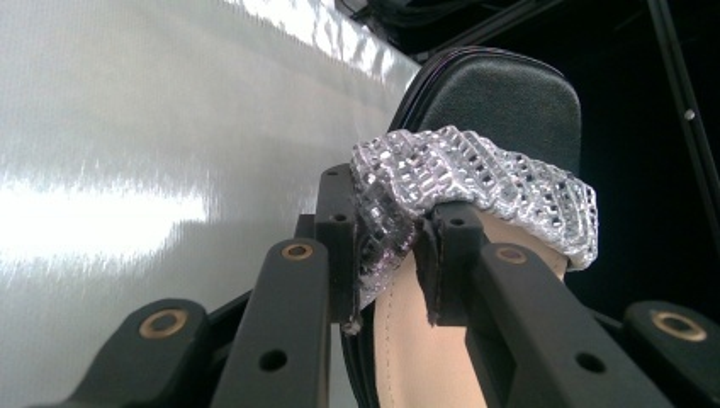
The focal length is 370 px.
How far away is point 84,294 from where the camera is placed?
0.103 meters

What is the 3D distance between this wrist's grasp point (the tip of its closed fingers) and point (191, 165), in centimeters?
7.4

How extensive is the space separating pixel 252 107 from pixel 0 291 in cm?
9.8

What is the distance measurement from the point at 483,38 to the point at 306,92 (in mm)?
1027

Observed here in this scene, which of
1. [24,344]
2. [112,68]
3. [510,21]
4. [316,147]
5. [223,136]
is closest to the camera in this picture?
[24,344]

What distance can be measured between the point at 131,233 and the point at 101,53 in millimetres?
58

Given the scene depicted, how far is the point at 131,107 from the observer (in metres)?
0.119

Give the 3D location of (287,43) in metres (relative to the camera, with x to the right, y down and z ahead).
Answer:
(-0.034, -0.075, 0.172)

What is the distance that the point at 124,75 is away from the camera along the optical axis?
11.9 centimetres

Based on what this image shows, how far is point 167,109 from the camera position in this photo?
127 millimetres

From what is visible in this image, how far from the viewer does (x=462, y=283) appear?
0.273 feet

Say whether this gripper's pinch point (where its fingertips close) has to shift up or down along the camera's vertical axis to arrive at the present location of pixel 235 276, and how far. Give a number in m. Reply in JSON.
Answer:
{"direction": "down", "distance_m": 0.025}

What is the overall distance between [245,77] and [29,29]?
67mm

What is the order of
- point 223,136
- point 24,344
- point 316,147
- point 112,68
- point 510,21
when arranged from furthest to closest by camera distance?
1. point 510,21
2. point 316,147
3. point 223,136
4. point 112,68
5. point 24,344

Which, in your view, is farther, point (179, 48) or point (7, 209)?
point (179, 48)

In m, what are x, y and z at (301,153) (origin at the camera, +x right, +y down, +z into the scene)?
(-0.027, -0.023, 0.169)

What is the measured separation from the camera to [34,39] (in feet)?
0.340

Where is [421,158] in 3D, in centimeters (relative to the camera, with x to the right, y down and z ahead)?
(1.7, -1.3, 10.3)

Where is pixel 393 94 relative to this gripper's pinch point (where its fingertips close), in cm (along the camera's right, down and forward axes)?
(1.0, -7.0, 11.6)

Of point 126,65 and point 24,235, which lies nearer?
point 24,235

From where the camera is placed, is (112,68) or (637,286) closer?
(112,68)

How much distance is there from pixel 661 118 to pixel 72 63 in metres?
1.132

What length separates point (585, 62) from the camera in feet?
3.131

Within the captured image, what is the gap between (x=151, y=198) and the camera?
119 mm

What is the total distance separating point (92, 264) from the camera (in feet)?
0.346

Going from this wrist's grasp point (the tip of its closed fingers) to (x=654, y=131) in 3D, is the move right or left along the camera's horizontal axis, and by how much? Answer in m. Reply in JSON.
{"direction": "right", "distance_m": 0.718}

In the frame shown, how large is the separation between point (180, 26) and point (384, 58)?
0.400 ft
